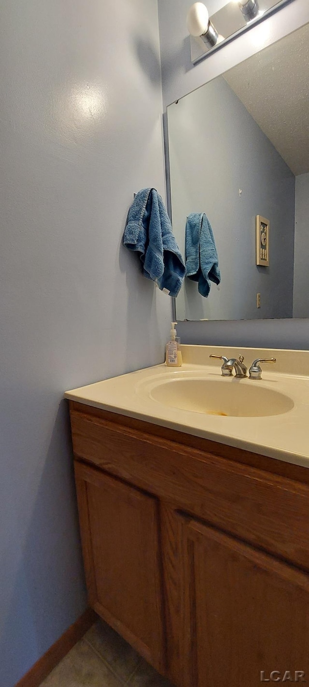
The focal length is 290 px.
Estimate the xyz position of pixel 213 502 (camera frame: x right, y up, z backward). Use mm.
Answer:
(115, -311, -566)

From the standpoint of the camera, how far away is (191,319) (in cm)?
128

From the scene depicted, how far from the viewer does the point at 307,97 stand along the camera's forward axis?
2.99ft

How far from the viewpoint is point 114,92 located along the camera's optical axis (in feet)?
3.29

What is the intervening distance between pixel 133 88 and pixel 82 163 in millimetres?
458

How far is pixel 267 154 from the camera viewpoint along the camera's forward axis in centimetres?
101

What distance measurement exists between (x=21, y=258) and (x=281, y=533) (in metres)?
0.83

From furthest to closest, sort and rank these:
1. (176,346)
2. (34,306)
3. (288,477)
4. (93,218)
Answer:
(176,346)
(93,218)
(34,306)
(288,477)

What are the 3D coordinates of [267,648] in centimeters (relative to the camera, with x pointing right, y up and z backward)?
(21, -58, -55)

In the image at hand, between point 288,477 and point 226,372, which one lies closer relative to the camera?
point 288,477

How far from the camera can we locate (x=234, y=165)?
110cm

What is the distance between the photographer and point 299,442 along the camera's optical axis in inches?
19.4

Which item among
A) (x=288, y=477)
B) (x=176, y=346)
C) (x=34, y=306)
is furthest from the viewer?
(x=176, y=346)

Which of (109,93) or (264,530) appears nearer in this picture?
(264,530)

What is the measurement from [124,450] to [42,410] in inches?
10.8

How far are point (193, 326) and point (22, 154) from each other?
84 centimetres

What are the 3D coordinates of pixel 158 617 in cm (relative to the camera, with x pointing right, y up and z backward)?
(1, -68, -72)

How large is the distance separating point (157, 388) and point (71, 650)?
0.88m

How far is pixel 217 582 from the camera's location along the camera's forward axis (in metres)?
0.59

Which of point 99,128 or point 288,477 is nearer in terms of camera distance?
point 288,477

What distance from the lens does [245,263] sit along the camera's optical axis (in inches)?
43.7

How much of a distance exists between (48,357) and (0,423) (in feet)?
0.69

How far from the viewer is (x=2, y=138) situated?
0.71 meters
